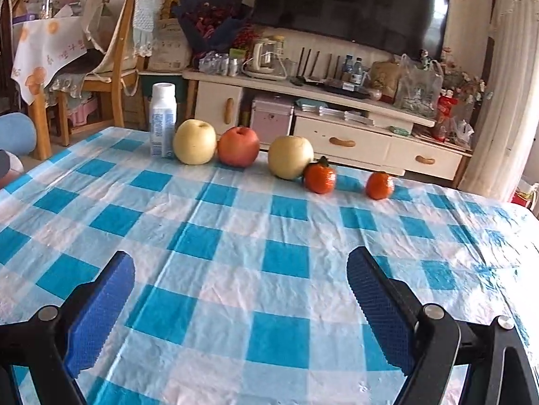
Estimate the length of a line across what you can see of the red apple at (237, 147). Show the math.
True span: about 7.5 cm
Endpoints: (217, 147), (259, 147)
Span in the image = 259 - 217 = 42 px
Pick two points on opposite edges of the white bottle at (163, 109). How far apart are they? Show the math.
True span: about 13.7 cm
Endpoints: (160, 157), (165, 82)
Span in the image = sqrt((165 - 160)^2 + (157 - 82)^2) = 75 px
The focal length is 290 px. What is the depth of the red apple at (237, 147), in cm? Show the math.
Depth = focal length * true span / span in the image = 290 * 7.5 / 42 = 51.8 cm
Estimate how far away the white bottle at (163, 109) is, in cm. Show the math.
Depth = focal length * true span / span in the image = 290 * 13.7 / 75 = 53.0 cm
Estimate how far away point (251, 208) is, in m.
0.416
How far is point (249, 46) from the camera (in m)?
1.564
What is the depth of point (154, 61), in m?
1.604
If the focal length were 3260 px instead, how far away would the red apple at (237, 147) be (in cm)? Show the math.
Depth = focal length * true span / span in the image = 3260 * 7.5 / 42 = 582.1 cm
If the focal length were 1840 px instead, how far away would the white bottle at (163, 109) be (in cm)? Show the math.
Depth = focal length * true span / span in the image = 1840 * 13.7 / 75 = 336.1 cm
